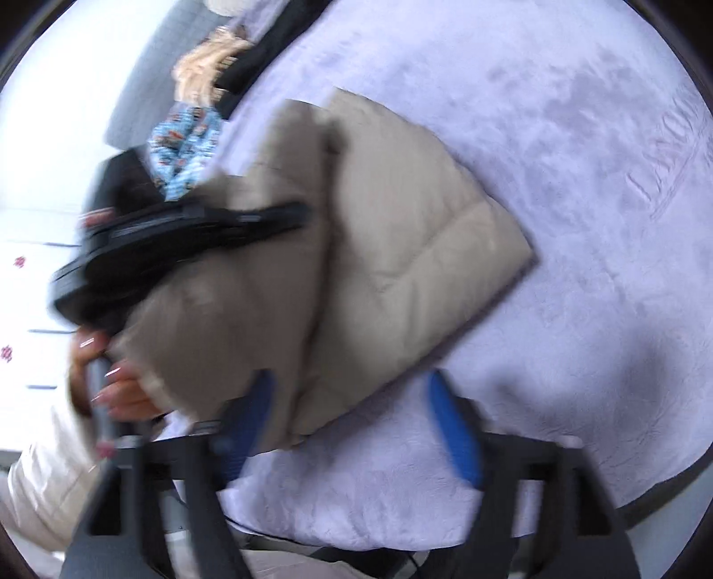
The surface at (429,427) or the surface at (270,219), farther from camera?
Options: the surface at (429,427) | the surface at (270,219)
the surface at (429,427)
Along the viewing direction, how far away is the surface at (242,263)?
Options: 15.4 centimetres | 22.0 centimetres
15.4 centimetres
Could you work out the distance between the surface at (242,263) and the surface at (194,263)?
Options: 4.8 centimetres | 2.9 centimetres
2.9 centimetres
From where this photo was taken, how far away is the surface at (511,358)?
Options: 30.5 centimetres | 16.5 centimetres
16.5 centimetres
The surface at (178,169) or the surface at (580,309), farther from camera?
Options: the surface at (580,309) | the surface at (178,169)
the surface at (178,169)
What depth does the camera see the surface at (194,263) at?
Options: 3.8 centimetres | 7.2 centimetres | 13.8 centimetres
13.8 centimetres
